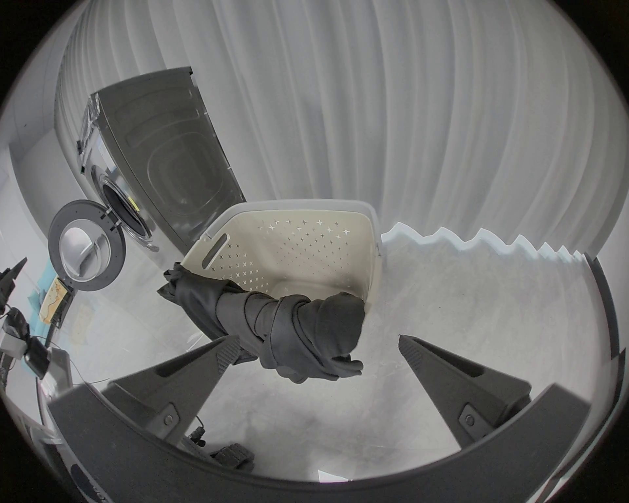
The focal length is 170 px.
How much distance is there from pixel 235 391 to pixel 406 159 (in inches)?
36.59

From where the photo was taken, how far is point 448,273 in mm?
557

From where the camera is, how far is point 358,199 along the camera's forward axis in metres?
0.653

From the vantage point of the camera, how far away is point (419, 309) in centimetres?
49.6

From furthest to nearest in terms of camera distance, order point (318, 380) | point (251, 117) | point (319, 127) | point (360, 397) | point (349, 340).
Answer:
point (251, 117) > point (319, 127) > point (318, 380) > point (360, 397) > point (349, 340)

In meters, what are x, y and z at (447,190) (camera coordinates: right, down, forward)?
(0.471, -0.216, 0.490)

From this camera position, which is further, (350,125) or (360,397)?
(350,125)

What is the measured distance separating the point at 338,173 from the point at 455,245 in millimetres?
611

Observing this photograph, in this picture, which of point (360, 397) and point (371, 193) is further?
point (371, 193)

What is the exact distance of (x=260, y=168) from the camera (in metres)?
0.720

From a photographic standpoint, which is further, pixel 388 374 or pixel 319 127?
pixel 319 127

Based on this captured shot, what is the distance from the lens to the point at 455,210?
54.0 centimetres

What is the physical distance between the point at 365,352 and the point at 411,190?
0.569 m

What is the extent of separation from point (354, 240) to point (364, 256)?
0.046 m

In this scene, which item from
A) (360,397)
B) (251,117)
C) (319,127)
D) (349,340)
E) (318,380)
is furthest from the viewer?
(251,117)

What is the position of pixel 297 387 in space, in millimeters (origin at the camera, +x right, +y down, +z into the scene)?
(-52, 397, 410)

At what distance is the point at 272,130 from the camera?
0.523m

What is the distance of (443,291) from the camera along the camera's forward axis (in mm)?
517

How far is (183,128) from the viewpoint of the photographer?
0.414 meters

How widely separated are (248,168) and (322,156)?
13.84 inches

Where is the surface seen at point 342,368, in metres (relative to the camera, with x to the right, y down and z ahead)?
(0.034, 0.148, 0.186)

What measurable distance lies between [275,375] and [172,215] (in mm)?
604

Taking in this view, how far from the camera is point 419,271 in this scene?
1.950 ft
